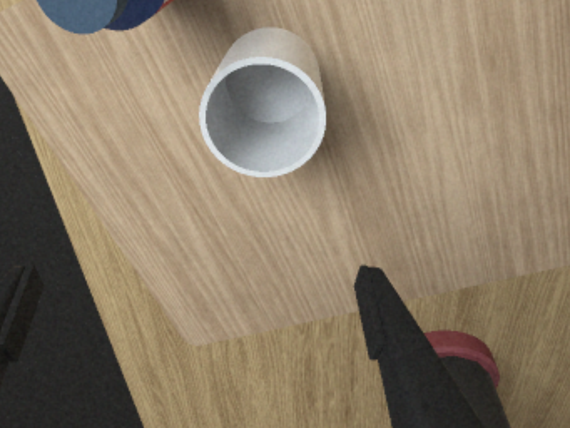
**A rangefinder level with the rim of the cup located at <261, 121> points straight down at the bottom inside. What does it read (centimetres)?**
6.4 cm

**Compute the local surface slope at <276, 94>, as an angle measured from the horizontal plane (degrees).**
0°

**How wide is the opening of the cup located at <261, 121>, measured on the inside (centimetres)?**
5.7 cm

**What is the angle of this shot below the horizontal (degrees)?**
56°

